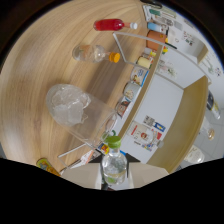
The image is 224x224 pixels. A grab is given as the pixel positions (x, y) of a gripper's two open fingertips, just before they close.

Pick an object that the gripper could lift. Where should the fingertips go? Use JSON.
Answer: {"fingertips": [[98, 43], [102, 63]]}

